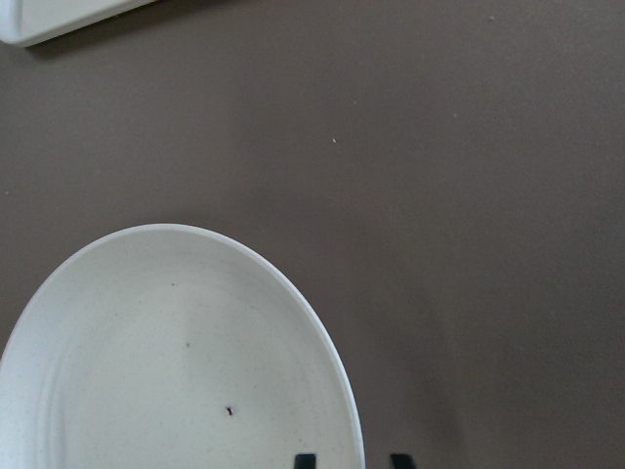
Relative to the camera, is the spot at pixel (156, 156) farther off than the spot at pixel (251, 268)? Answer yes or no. yes
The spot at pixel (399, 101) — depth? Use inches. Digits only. 8.1
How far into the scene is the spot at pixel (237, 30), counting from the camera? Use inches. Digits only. 9.6
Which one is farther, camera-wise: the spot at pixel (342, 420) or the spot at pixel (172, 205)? spot at pixel (172, 205)
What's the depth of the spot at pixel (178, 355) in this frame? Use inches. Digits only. 8.7
